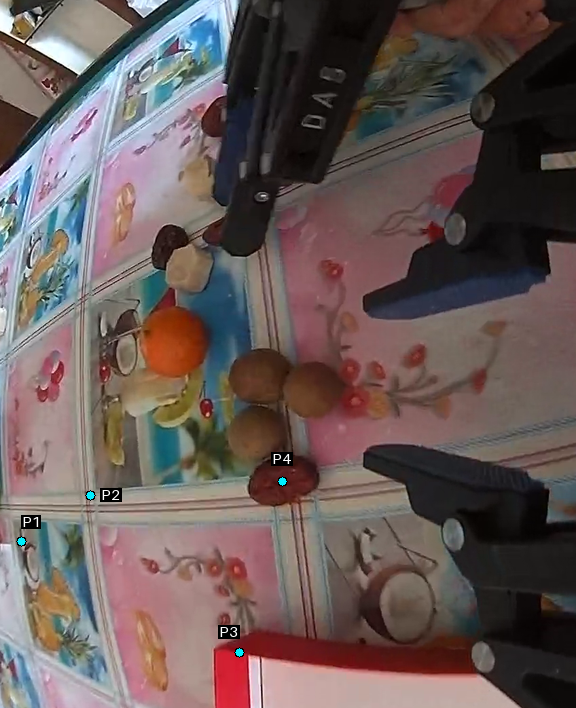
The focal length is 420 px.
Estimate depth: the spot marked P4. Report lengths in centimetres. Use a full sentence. The spot marked P4 lies at roughly 15.3 centimetres from the camera.
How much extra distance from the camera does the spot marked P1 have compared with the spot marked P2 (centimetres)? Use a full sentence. The additional distance from the camera to the spot marked P1, beyond the spot marked P2, is 4.5 centimetres.
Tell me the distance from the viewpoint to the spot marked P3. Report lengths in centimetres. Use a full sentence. The z-distance from the camera to the spot marked P3 is 12.8 centimetres.
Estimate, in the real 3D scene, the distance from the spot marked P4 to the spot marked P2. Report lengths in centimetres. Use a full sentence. As the crow flies, the spot marked P4 to the spot marked P2 is 14.9 centimetres.
